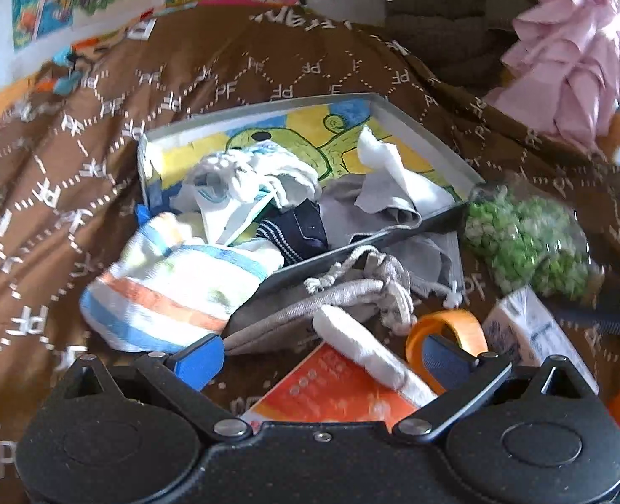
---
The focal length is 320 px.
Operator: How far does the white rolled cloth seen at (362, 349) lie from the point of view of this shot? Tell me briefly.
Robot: About 155 millimeters from the camera.
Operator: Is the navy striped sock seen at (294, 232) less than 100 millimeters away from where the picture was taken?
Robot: No.
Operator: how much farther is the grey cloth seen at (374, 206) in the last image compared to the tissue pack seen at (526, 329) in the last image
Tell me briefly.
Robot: Close to 92 millimeters.
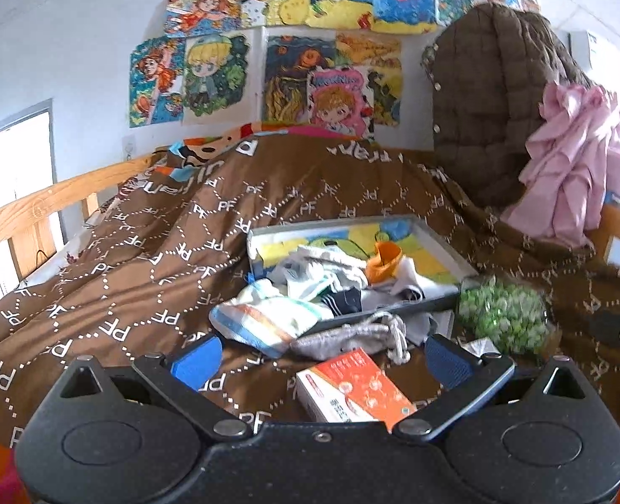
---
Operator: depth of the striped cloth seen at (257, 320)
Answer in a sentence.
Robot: I'd say 340 millimeters.
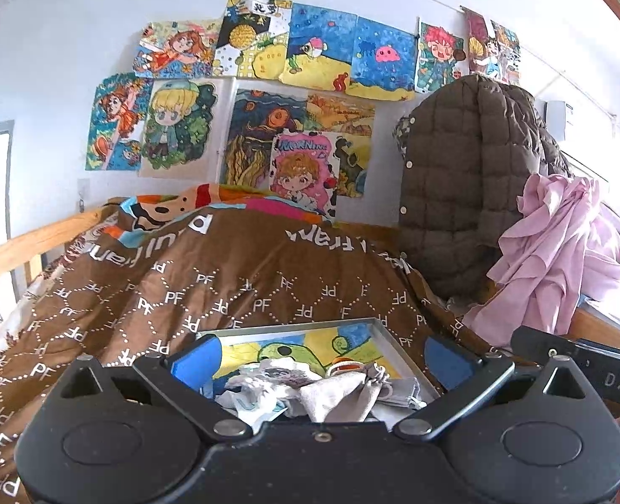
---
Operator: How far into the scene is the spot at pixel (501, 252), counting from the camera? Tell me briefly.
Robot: About 663 millimeters from the camera.
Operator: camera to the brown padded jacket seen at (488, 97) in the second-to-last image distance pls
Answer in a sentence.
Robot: The brown padded jacket seen at (488, 97) in the second-to-last image sits about 687 millimeters away.
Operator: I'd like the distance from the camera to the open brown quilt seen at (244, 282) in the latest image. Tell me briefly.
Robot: 611 millimeters, roughly.
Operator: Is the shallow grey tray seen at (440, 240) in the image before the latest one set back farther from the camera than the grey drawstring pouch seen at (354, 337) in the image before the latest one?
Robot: Yes.
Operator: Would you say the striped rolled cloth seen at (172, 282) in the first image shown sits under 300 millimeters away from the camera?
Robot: Yes.
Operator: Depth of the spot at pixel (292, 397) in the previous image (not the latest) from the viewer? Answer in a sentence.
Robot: I'd estimate 296 millimeters.
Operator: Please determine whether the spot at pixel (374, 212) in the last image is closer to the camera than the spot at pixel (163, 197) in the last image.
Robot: No.
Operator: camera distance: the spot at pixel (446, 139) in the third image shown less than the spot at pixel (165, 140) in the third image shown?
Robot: Yes.
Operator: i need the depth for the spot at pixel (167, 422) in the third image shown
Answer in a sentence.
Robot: Its depth is about 58 millimeters.
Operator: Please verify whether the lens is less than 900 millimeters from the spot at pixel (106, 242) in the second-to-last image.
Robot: Yes.
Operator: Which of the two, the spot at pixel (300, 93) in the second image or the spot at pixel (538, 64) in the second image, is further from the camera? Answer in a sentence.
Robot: That's the spot at pixel (300, 93) in the second image.
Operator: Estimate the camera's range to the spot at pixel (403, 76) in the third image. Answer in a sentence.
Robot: It's about 1049 millimeters away.
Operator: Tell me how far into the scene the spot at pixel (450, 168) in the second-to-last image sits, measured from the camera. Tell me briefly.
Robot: Roughly 814 millimeters from the viewpoint.
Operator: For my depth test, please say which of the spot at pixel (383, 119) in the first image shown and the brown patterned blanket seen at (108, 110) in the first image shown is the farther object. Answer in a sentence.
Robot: The spot at pixel (383, 119) in the first image shown, it's more distant.
